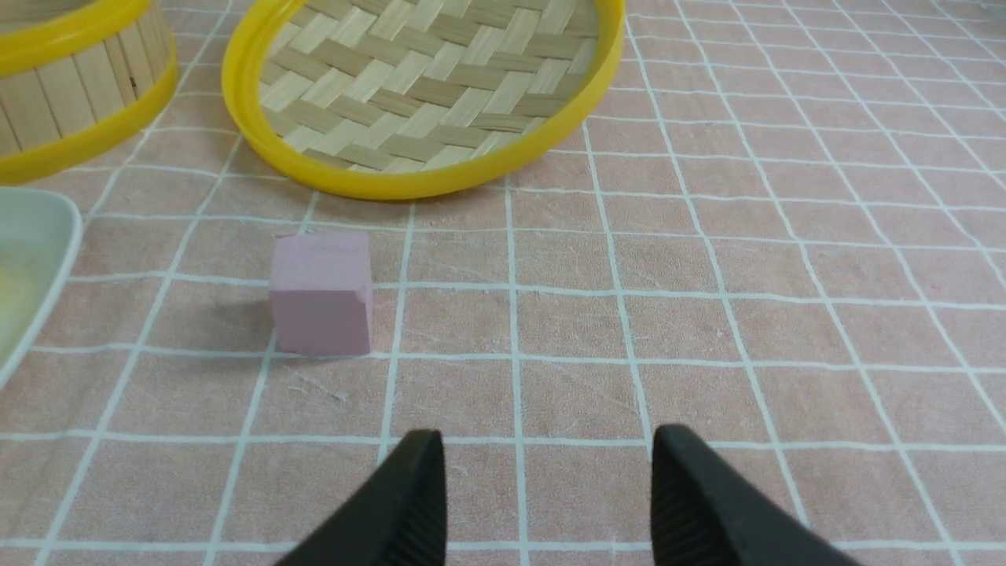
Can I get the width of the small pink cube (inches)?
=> 1.4 inches
